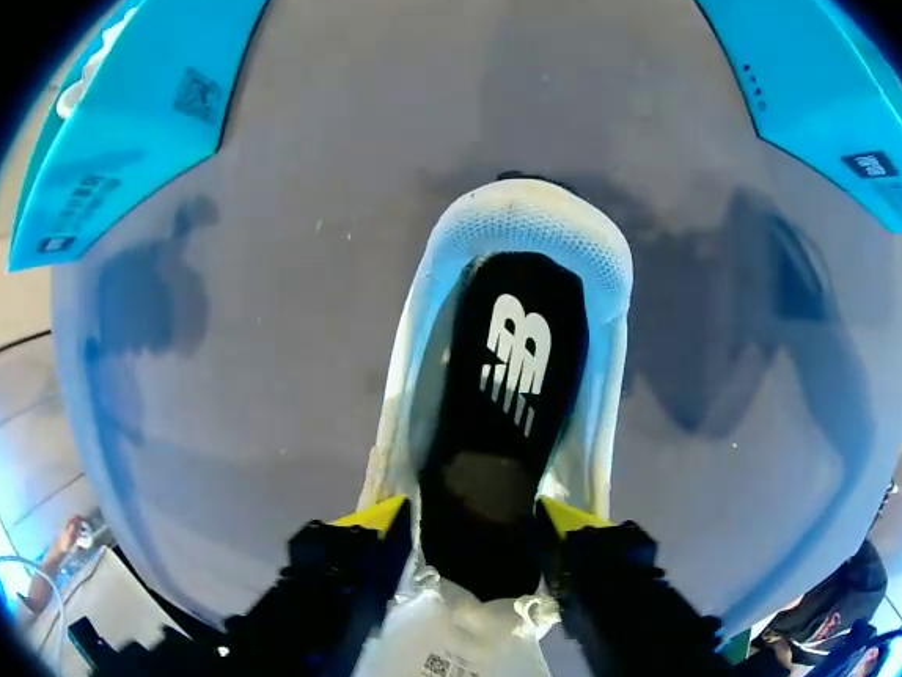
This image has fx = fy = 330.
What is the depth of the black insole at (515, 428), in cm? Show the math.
Physical size ≈ 5.3 cm
Endpoints: (441, 412), (557, 437)
Size in pixels = sqrt((557 - 441)^2 + (437 - 412)^2) = 119 px
Distance from the camera = focal length * physical size / size in pixels = 330 * 5.3 / 119 = 14.7 cm
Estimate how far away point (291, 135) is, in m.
0.148
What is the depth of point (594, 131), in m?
0.144
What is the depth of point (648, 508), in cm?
20.5
